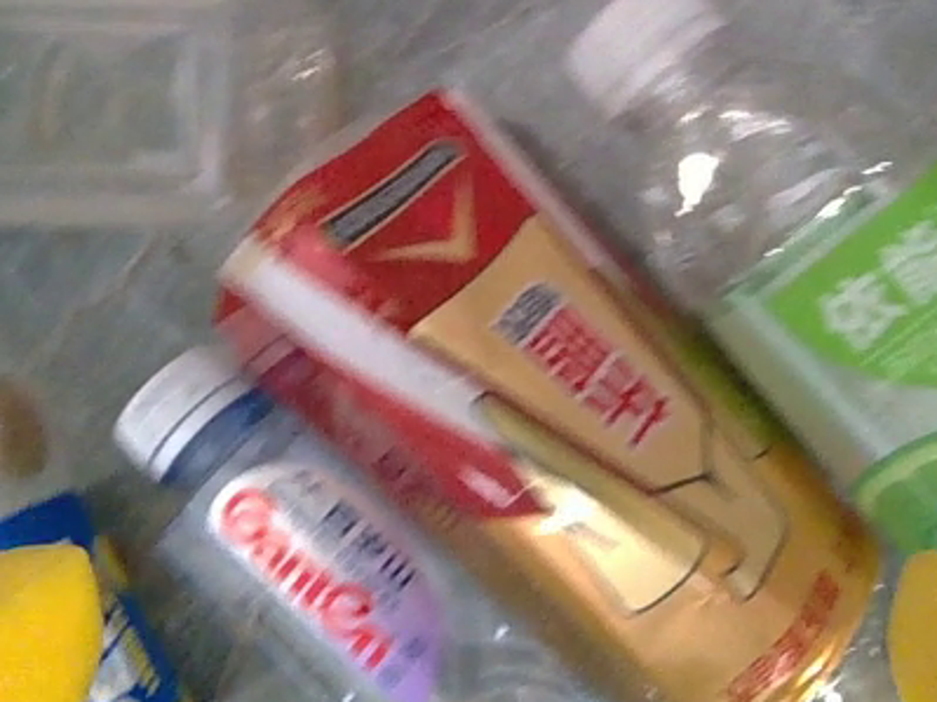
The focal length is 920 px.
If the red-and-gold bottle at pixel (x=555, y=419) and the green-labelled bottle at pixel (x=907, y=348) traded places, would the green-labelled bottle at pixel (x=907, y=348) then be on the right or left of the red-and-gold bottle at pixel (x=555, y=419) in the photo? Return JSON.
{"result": "left"}
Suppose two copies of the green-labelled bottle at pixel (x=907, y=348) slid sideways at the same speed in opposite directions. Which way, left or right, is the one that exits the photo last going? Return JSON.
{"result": "left"}
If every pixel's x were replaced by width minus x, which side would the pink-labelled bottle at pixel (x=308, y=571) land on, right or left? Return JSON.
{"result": "right"}
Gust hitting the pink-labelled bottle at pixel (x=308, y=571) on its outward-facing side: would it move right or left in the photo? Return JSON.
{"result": "right"}
